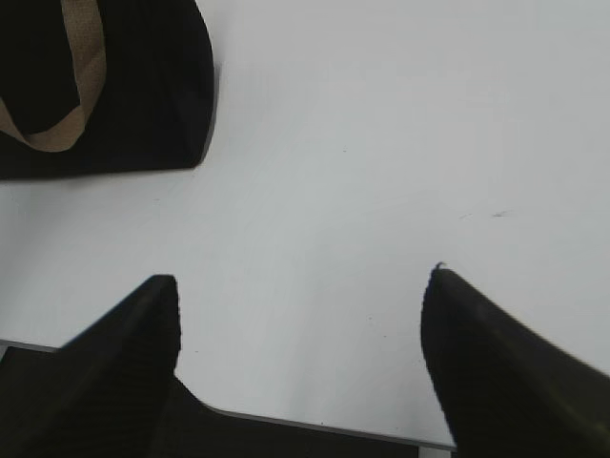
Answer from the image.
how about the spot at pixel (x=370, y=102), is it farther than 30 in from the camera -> No.
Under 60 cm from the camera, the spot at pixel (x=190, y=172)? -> Yes.
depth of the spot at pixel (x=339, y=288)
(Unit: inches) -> 13.3 in.
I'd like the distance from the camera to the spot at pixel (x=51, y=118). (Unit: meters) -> 0.374 m.
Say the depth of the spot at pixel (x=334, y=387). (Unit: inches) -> 11.8 in.
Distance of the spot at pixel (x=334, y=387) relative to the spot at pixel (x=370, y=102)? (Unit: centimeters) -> 25.6 cm.
